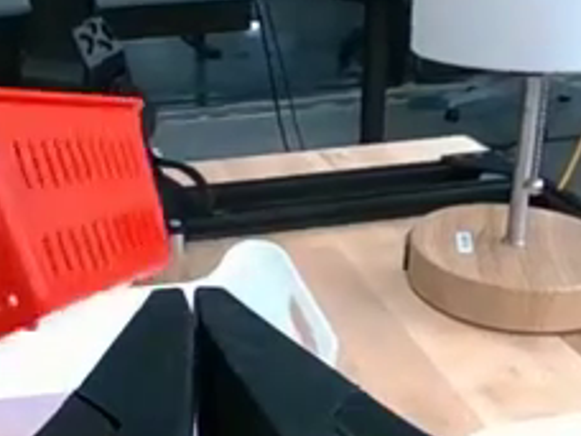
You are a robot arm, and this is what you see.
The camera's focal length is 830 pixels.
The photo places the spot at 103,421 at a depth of 6.8 centimeters.
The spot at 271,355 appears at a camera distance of 8.5 centimeters.
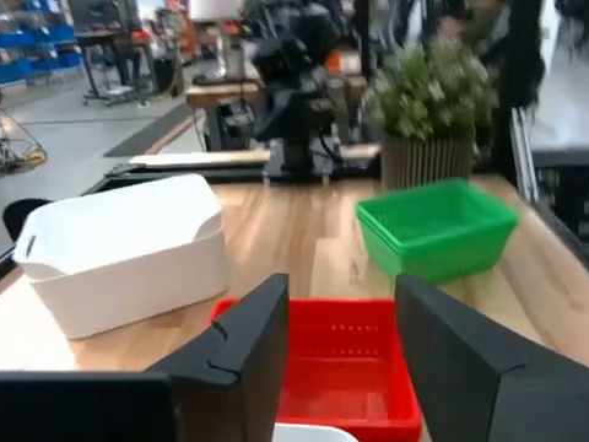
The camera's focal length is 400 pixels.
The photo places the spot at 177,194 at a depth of 49.0 centimeters.
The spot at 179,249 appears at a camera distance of 40.9 centimeters.
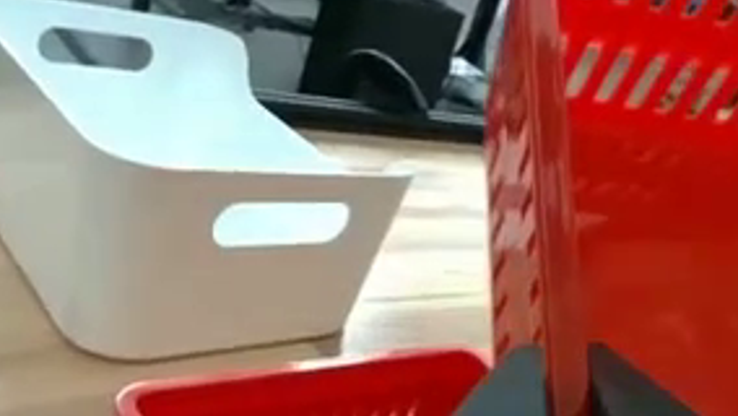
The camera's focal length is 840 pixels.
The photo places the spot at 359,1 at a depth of 355.0 centimeters.
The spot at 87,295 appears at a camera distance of 31.1 centimeters.
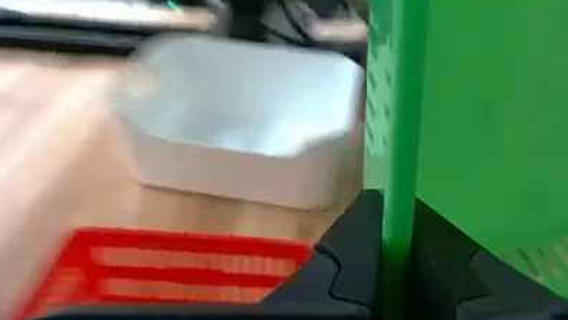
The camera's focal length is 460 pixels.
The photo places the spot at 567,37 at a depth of 14.0 centimeters.
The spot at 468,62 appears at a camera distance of 14.4 centimeters.
